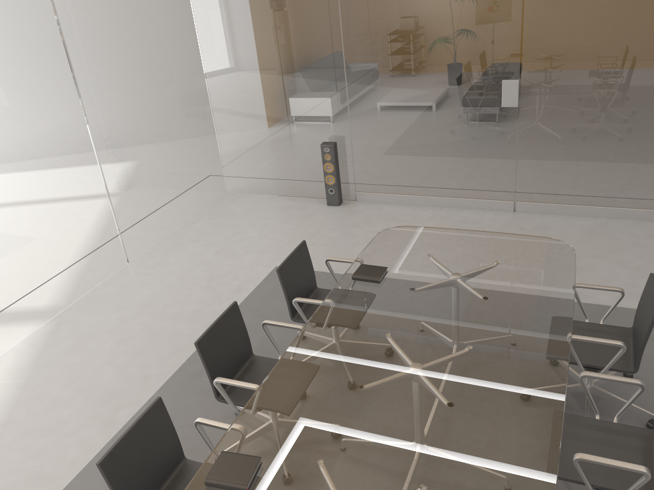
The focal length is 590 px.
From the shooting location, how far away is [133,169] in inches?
229

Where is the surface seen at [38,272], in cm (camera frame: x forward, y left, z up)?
(491, 238, -23)

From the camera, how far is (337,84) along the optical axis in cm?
614

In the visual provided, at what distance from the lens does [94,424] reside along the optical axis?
384cm

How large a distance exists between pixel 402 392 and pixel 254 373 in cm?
105

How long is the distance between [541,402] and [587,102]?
3604 mm

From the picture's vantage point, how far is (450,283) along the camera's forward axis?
3540 millimetres

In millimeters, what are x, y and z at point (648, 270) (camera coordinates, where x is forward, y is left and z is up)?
(4777, -2596, -202)

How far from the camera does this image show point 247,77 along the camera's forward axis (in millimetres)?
6513

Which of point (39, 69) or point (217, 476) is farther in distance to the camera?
point (39, 69)

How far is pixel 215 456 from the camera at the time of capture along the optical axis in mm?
2506

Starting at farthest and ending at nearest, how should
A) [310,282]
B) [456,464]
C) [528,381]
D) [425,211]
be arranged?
1. [425,211]
2. [310,282]
3. [528,381]
4. [456,464]

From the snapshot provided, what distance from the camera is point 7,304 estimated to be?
467 centimetres

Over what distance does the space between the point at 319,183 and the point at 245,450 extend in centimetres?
454

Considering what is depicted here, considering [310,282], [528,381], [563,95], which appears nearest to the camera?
[528,381]

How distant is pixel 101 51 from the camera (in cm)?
531

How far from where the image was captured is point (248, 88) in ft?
21.6

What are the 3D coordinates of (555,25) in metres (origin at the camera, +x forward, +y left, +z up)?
(5.10, -1.96, 1.89)

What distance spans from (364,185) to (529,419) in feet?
14.1

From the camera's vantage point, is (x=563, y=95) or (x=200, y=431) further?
(x=563, y=95)

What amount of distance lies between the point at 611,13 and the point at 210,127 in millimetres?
4259

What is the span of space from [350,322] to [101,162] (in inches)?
129

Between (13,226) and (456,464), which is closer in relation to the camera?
(456,464)
